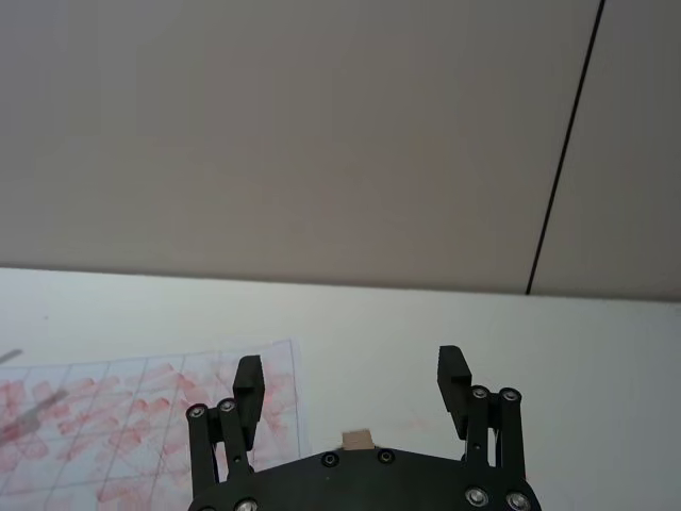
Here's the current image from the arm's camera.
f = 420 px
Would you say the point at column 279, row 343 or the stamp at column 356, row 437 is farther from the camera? the point at column 279, row 343
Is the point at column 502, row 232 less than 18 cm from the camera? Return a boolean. false
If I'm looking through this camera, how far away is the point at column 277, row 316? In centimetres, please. 42.2 cm
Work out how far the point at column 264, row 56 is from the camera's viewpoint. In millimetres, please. 357 mm
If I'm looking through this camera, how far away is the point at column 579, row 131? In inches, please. 14.2 in
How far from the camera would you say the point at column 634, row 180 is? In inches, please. 14.8 in
